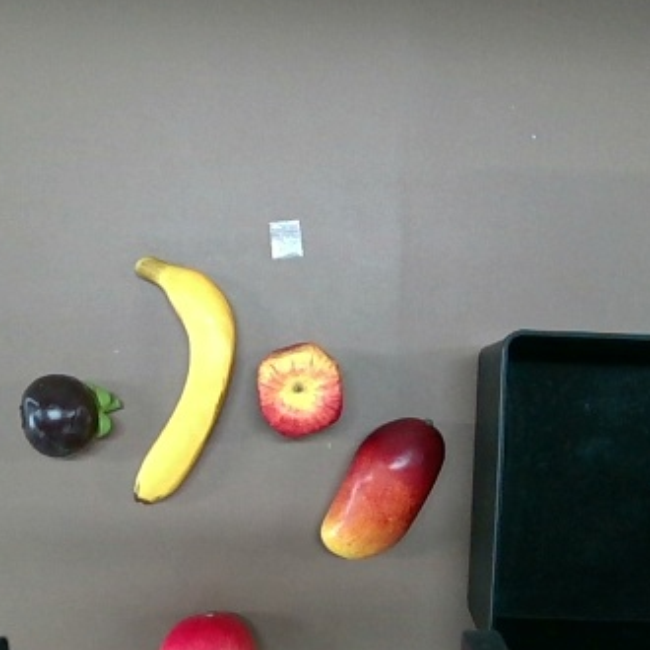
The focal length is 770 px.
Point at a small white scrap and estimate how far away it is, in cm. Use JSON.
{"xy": [286, 231], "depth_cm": 60.9}
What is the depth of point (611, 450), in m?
0.613
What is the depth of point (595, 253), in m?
0.612
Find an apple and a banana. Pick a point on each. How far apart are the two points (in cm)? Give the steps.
Apple: pixel (298, 375), depth ≈ 55.4 cm
Banana: pixel (197, 300), depth ≈ 58.3 cm
Offset in the image plane ≈ 9.5 cm
Depth offset = 58.3 − 55.4 = 2.9 cm
Total distance = √(offset in the image plane² + depth offset²) = √(9.5² + 2.9²) = 9.9 cm
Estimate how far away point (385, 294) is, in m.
0.611
